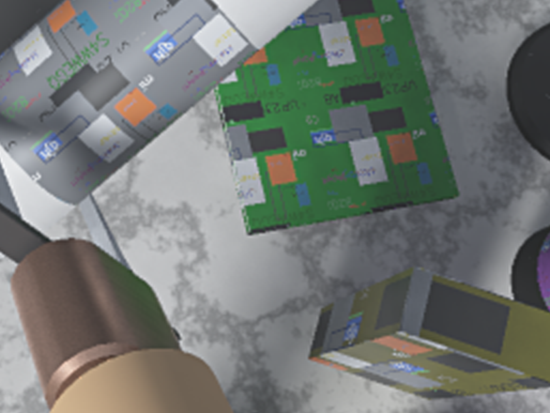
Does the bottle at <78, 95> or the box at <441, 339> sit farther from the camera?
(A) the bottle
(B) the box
(B) the box
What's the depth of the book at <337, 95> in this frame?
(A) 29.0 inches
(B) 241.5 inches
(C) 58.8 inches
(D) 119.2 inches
(A) 29.0 inches
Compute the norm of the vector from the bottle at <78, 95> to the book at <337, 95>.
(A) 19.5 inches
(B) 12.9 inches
(B) 12.9 inches
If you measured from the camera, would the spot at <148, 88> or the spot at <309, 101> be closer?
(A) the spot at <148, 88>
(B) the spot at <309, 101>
(A) the spot at <148, 88>
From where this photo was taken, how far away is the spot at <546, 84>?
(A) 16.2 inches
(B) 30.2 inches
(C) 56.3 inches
(B) 30.2 inches
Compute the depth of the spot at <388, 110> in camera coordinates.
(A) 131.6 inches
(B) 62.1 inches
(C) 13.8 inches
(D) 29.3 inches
(D) 29.3 inches
